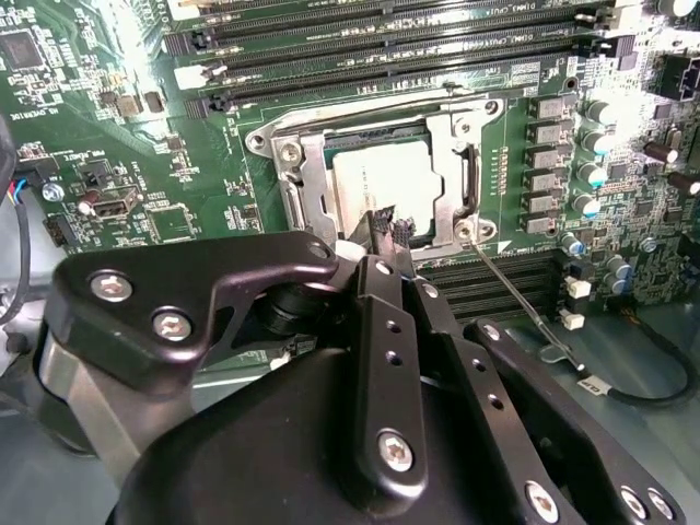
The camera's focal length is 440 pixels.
<question>please estimate depth for the silver cpu cover at (454, 176)
(Unit: inches)</question>
<answer>About 7.0 inches.</answer>
<question>Tell me the distance from the camera to pixel (137, 399). (Unit: inches)</question>
<answer>Around 2.6 inches.</answer>
<question>When you look at this photo, can you tell me which of the two, pixel (664, 67) or pixel (434, 388), is positioned farther away from the camera that took it?</question>
<answer>Pixel (664, 67) is the farther one.</answer>
<question>what is distance between the silver cpu cover at (454, 176) and pixel (283, 454)
(Unit: inches)</question>
<answer>Just about 5.6 inches.</answer>
<question>Pixel (620, 453) — depth? (Unit: inches)</question>
<answer>3.5 inches.</answer>
